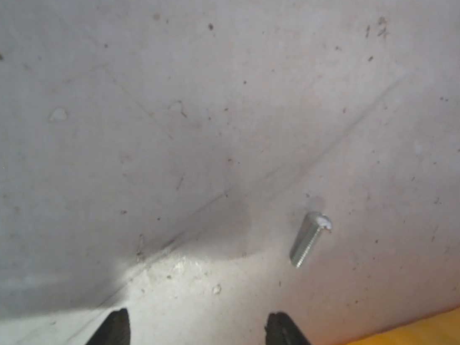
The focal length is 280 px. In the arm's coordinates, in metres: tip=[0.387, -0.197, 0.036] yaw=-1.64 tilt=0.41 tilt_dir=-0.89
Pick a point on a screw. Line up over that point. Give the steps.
Screw: at (315, 221)
Where the gripper would land: (189, 297)
Offset right in the picture ≈ 0.049 m
Offset up in the picture ≈ 0.027 m
Picture right, in the arm's axes = (cos(yaw), sin(yaw)) = (cos(-1.64), sin(-1.64)) = (-0.069, -0.998)
Picture up, in the arm's axes = (-sin(yaw), cos(yaw)) = (0.998, -0.069)
Move = offset right * picture right + offset up * picture up = 0.049 * (-0.069, -0.998) + 0.027 * (0.998, -0.069) = (0.024, -0.051) m
New position = tip + move = (0.387, -0.197) + (0.024, -0.051) = (0.411, -0.248) m
Distance to move = sqrt(0.024^2 + (-0.051)^2) = 0.056 m
Lined up before the move (within 0.02 m)? 0.056 >= 0.02, so no
